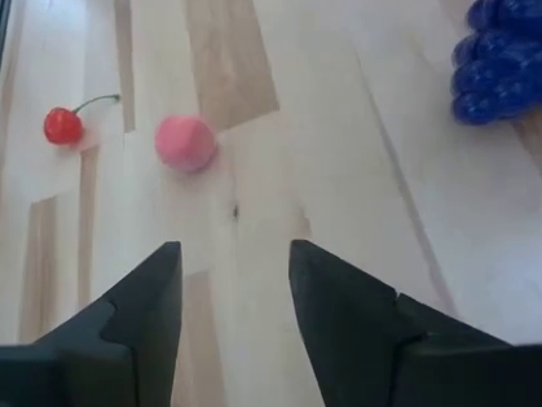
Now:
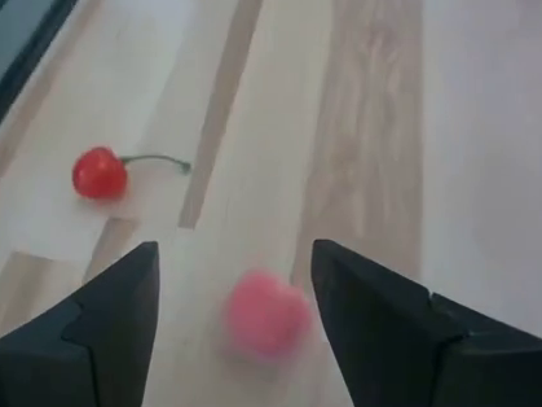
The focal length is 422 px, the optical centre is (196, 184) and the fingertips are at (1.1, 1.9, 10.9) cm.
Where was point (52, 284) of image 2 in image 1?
[61, 210]
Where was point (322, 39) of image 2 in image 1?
out of view
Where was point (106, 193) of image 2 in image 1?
[72, 136]
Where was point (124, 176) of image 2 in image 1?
[78, 120]
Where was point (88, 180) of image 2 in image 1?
[56, 133]
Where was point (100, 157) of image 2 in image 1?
[57, 113]
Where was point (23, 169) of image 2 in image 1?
[16, 155]
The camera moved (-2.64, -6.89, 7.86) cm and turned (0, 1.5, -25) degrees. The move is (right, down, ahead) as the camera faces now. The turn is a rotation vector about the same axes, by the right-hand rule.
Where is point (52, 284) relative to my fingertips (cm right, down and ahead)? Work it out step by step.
In image 1: (61, 210)
Lens distortion: small
With the camera's turn undone = (61, 210) rotated by (0, -1.5, 25) degrees = (51, 148)
Parallax in y = 148 - 284 = -136 px
Pixels from centre = 148 - 184 = -36 px
Depth = (focal length * move down - pixels from centre * move ahead) / parallax = (422 * (-6.89) - (-36) * 7.86) / (-136) = (-2907.58 - (-282.96)) / (-136) = -2624.62 / (-136) = 19.3 cm
Right of the camera = (x - centre x) * depth / focal length = (52 - 196) * 19.3 / 422 = -6.6 cm
Down from the camera = (y - centre y) * depth / focal length = (284 - 184) * 19.3 / 422 = 4.6 cm
Offset = (right, down, depth) - fingertips = (-6.6, 4.6, 19.3) - (1.1, 1.9, 10.9) = (-7.7, 2.7, 8.4) cm
Is that point where the fingertips would close? no
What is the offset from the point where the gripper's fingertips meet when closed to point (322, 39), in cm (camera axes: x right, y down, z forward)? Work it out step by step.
In image 1: out of view, so can't triangulate
Estimated depth ≈ 23.0 cm
Right of the camera = (x - centre x) * depth / focal length = (322 - 196) * 23.0 / 422 = 6.9 cm
Down from the camera = (y - centre y) * depth / focal length = (39 - 184) * 23.0 / 422 = -7.9 cm
Offset = (right, down, depth) - fingertips = (6.9, -7.9, 23.0) - (1.1, 1.9, 10.9) = (5.8, -9.8, 12.1) cm
Is that point where the fingertips would close? no
